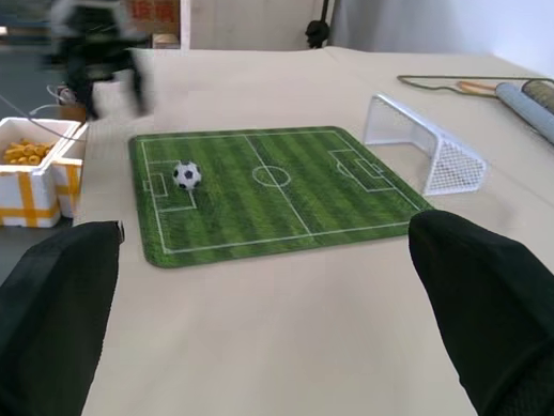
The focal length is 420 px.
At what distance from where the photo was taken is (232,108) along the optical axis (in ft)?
1.63

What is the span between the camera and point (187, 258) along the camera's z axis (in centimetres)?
26.7

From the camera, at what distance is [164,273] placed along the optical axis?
255 millimetres

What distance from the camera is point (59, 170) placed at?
1.31 m

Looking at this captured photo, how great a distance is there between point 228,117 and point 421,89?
0.33 m

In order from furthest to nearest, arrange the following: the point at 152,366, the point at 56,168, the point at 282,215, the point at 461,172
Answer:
the point at 56,168, the point at 461,172, the point at 282,215, the point at 152,366

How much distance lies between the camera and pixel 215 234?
291 millimetres

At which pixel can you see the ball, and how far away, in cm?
[187,175], 33.5 cm

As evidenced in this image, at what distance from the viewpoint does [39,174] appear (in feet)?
4.09

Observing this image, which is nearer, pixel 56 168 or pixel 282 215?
pixel 282 215

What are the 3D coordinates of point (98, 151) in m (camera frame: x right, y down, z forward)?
(-0.164, -0.052, 0.376)

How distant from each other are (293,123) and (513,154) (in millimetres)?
244

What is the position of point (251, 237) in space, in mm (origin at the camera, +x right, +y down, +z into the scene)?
(-18, 21, 293)

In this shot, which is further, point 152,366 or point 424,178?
point 424,178

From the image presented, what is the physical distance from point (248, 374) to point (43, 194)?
131.0 cm

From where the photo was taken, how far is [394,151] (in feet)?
1.46

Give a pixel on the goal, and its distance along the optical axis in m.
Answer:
[422, 145], 0.459 m

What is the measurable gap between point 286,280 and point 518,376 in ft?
0.66

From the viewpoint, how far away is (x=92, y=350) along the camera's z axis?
7.8cm
